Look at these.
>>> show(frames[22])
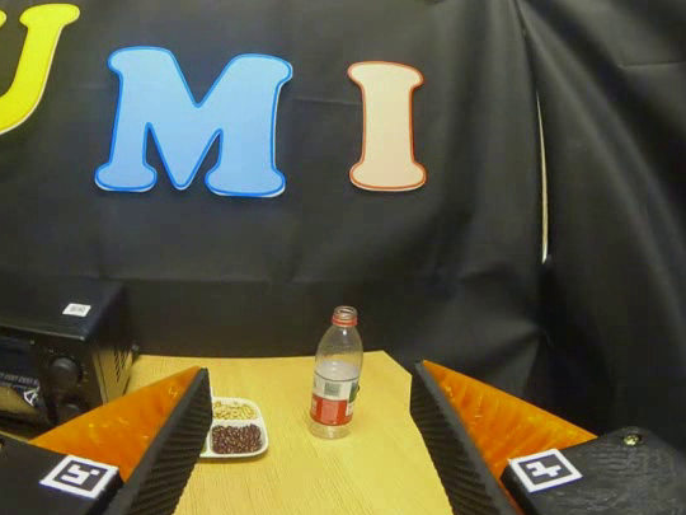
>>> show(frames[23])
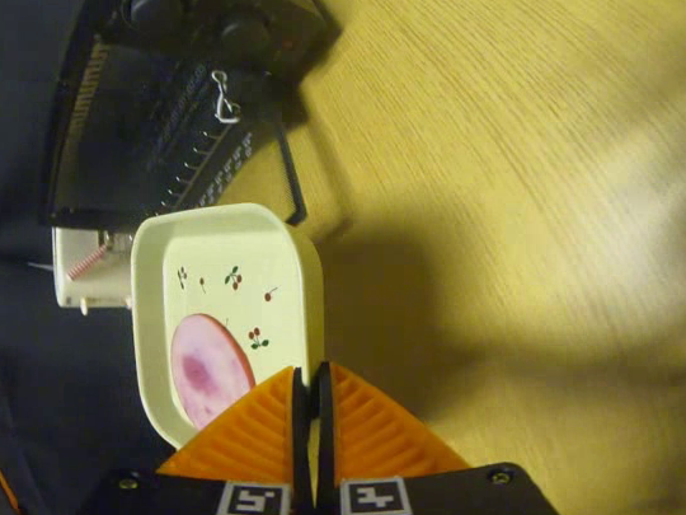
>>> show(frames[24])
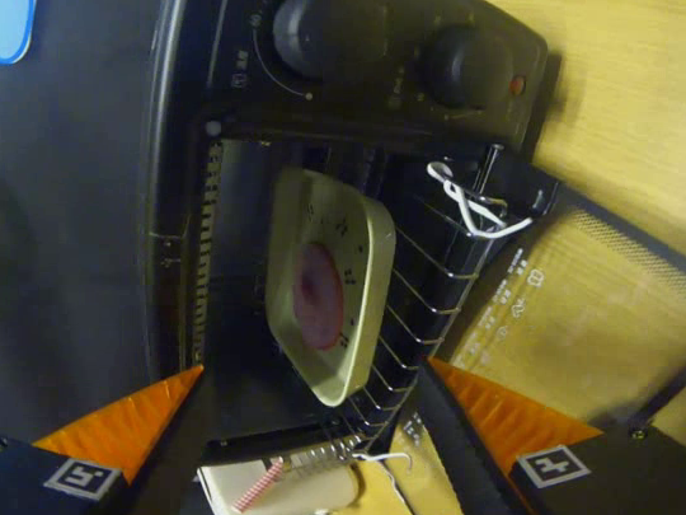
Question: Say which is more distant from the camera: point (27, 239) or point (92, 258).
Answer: Point (92, 258)

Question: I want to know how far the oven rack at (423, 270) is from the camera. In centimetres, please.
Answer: ~19.8 cm

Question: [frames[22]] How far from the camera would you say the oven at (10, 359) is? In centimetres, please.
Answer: ~32.3 cm

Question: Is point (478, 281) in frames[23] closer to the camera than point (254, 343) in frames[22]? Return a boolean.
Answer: True

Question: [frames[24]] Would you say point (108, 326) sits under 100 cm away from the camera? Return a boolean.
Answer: True

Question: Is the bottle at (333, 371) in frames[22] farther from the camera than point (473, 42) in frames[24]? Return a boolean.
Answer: True

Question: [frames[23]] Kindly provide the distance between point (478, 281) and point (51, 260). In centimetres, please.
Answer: ~105.4 cm

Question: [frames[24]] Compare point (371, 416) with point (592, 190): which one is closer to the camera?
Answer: Point (592, 190)

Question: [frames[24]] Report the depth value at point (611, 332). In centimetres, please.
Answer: ~16.1 cm

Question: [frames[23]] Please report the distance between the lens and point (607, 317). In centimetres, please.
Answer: ~14.9 cm

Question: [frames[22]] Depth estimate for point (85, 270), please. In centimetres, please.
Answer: ~59.5 cm

